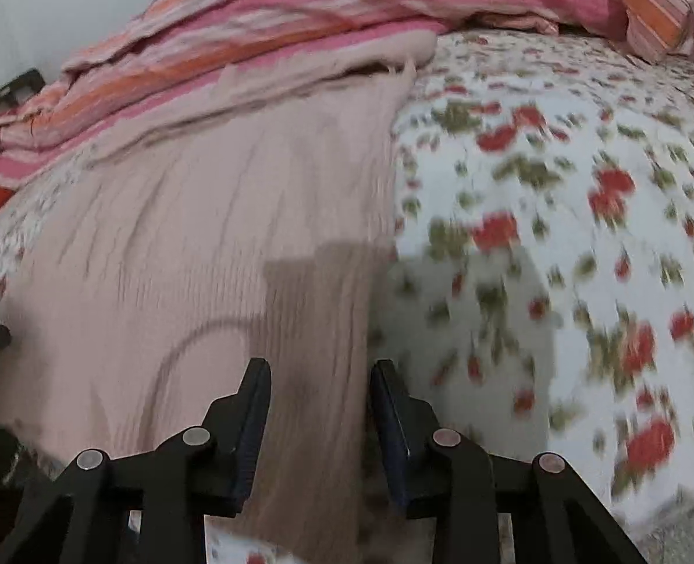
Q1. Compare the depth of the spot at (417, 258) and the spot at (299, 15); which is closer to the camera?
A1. The spot at (417, 258)

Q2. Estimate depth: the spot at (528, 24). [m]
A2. 0.373 m

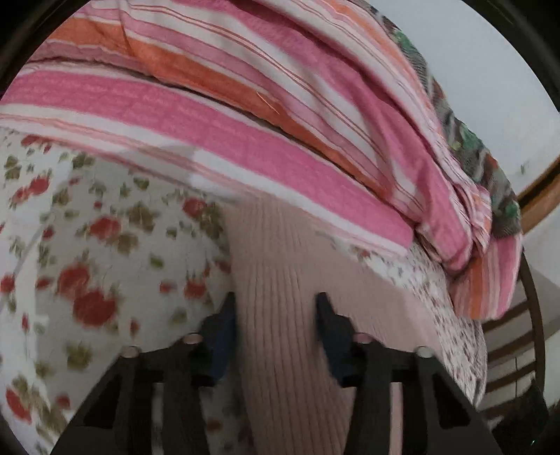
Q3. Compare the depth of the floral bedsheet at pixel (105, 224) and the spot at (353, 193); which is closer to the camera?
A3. The floral bedsheet at pixel (105, 224)

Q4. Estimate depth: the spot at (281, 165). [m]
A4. 0.198 m

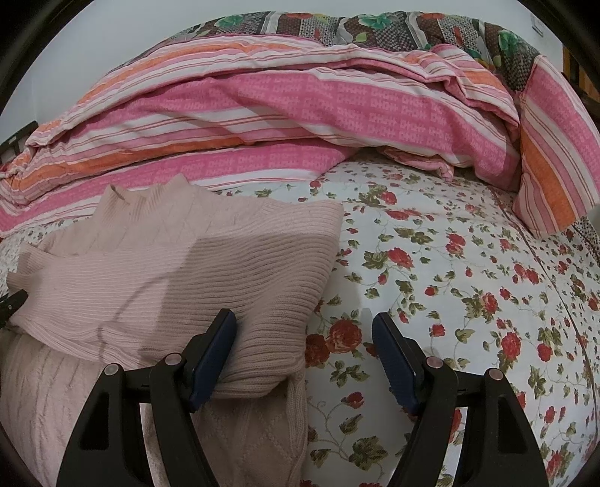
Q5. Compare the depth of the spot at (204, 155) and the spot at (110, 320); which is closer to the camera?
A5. The spot at (110, 320)

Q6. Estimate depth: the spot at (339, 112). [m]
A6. 0.232 m

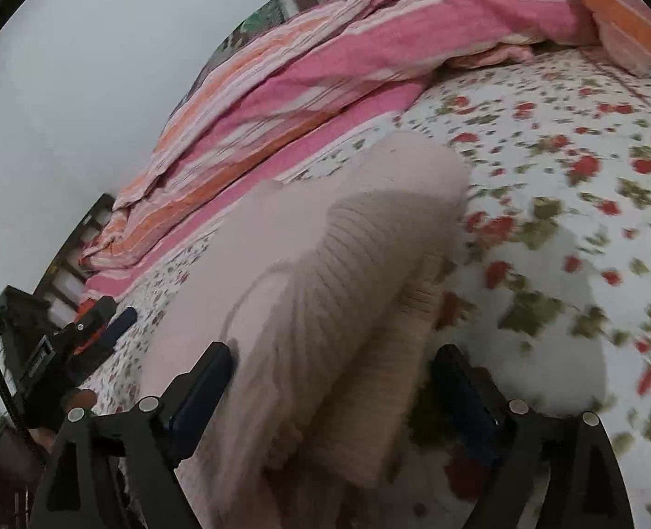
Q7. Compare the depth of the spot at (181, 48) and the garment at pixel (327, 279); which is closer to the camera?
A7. The garment at pixel (327, 279)

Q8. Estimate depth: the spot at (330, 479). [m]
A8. 0.085 m

